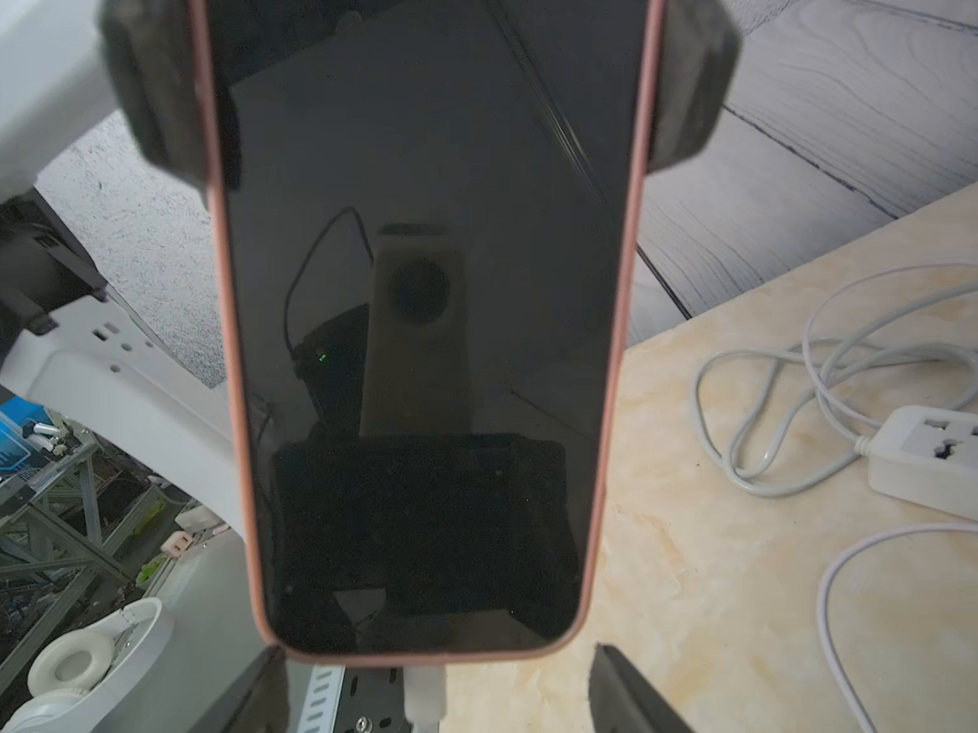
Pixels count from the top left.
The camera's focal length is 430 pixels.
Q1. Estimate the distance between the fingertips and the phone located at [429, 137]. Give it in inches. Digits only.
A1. 3.8

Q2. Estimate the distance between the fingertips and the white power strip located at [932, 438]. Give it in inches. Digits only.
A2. 12.8

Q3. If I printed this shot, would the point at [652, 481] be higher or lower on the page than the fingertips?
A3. higher

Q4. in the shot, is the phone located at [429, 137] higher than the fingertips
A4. yes

